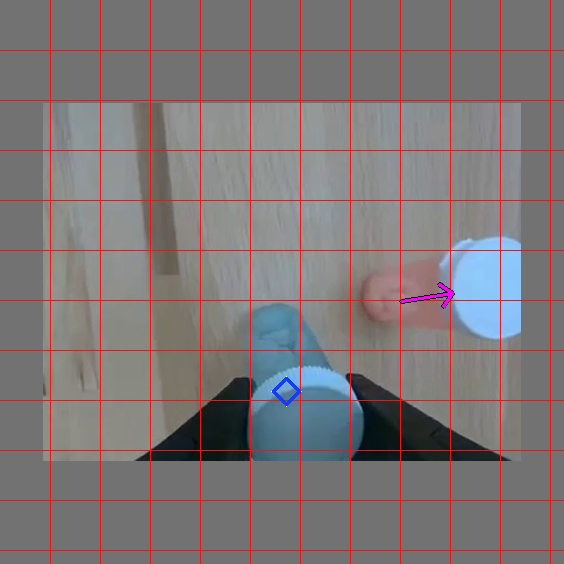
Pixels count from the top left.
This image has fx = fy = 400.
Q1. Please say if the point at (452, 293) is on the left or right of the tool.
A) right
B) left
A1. A)

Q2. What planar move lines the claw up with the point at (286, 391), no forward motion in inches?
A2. 0.2 inches left, 0.5 inches up

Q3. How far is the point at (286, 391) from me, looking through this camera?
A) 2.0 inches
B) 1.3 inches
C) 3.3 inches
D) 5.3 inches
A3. C)

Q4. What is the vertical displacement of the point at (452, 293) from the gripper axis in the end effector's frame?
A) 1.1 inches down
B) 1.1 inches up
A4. B)

